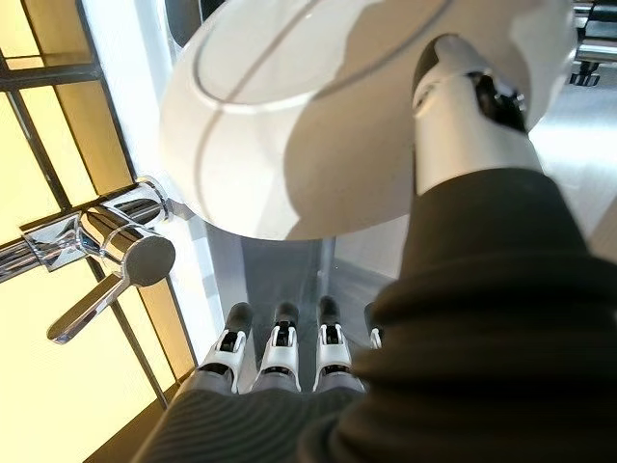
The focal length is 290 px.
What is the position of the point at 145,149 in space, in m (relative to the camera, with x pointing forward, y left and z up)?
(0.293, 0.155, 0.085)

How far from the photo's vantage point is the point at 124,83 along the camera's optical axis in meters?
0.265

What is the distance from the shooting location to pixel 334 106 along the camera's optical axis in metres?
0.097

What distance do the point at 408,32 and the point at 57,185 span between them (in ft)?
1.075

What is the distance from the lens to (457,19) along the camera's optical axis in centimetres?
9.3

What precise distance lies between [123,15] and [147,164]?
123 millimetres

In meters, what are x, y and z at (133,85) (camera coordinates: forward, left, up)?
(0.262, 0.149, 0.133)

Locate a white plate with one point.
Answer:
(288, 115)

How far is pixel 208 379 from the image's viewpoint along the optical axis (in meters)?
0.086

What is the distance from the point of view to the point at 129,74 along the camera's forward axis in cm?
25.8

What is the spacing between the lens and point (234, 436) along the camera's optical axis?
6.5cm

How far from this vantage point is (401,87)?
93 mm

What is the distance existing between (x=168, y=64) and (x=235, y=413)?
26.2 centimetres

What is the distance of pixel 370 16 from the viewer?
0.106m
